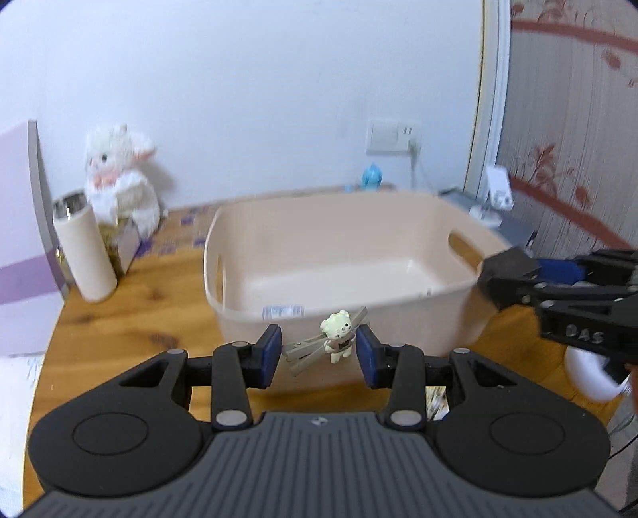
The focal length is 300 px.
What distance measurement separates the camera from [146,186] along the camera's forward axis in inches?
19.54

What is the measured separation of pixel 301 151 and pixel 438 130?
0.43m

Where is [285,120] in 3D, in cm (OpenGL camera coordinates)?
(-8.2, 31.6, -62.2)

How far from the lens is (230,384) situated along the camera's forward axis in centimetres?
7.5

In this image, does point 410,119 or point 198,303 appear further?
point 410,119

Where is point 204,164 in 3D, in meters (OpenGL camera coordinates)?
(-0.261, 0.214, -0.606)

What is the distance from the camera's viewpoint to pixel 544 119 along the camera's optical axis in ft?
2.02

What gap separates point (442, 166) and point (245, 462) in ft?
3.17

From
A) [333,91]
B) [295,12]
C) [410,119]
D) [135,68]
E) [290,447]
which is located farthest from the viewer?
[410,119]

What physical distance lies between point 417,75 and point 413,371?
0.82 metres

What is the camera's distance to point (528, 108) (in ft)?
2.14

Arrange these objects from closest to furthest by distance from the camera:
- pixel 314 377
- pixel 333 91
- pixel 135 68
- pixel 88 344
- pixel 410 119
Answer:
pixel 314 377
pixel 88 344
pixel 135 68
pixel 333 91
pixel 410 119

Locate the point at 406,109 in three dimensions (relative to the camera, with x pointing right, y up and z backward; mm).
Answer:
(230, 407, -709)

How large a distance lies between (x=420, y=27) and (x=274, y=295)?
763 millimetres

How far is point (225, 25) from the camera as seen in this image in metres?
0.45

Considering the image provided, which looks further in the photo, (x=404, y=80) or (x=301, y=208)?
(x=404, y=80)

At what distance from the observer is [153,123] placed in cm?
50.9

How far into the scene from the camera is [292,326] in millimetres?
186

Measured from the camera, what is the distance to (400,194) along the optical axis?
39.7cm

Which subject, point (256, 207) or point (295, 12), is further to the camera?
point (295, 12)

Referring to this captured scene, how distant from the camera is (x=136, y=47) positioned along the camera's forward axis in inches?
15.72

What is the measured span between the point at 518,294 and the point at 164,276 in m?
0.45

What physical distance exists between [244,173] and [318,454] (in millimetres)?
674
